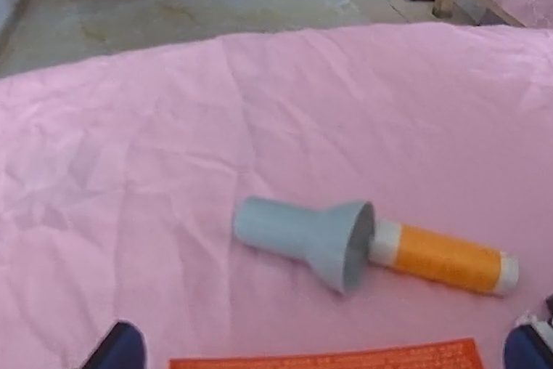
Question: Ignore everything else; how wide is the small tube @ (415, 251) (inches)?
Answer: 0.7 inches

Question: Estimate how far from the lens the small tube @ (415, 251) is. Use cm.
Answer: 15.9 centimetres

